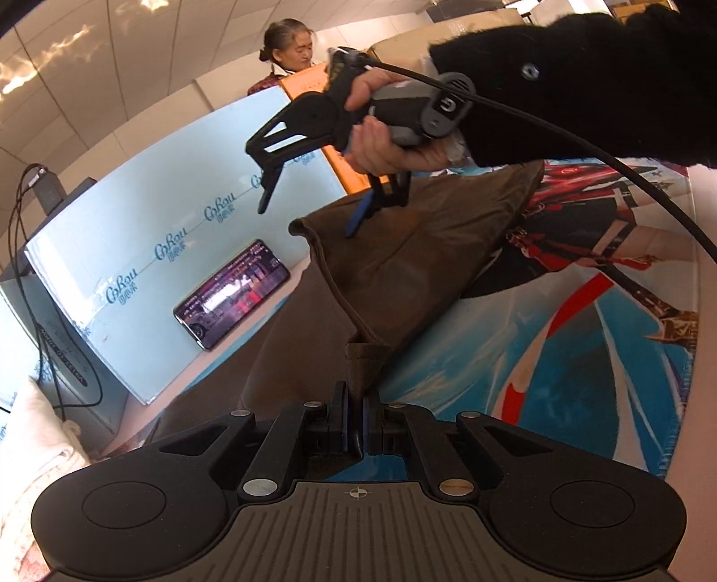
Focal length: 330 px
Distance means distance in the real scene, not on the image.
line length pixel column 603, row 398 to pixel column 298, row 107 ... 28.1 cm
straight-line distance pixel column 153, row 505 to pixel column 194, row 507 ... 0.8 cm
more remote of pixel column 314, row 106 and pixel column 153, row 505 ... pixel column 314, row 106
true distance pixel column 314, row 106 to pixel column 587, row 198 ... 24.2 cm
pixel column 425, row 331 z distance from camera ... 20.8 cm
